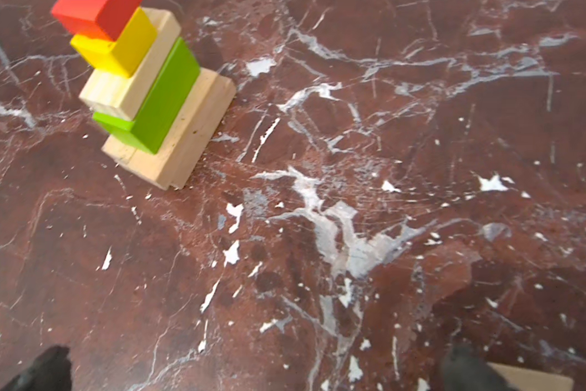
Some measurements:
Q: Which sideways direction should the gripper take to line up with the yellow cube located at (116, 56)?
(A) left (B) right
A: (A)
Q: Is the small tan block located at (168, 167) positioned on the left of my jaws?
(A) Yes (B) No
A: (A)
Q: Looking at this shot, is the block tower on the right side of the fingertips?
(A) Yes (B) No
A: (B)
Q: With the yellow cube located at (116, 56) as the fixed target, is the small tan block located at (168, 167) moved down or up in the image?
(A) down (B) up
A: (B)
Q: Toward the small tan block located at (168, 167) in the image: is the block tower moved up or down?
(A) up (B) down
A: (B)
